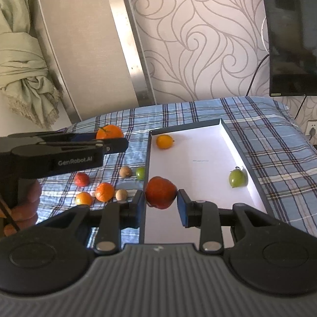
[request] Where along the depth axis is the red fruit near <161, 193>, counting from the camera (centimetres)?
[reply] 13.7 cm
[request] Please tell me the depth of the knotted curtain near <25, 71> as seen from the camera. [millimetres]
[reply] 483 mm
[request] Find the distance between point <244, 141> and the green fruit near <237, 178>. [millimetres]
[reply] 141 mm
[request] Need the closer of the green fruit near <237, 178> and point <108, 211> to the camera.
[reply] point <108, 211>
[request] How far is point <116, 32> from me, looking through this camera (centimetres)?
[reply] 49.9 cm
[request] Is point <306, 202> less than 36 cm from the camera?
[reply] yes
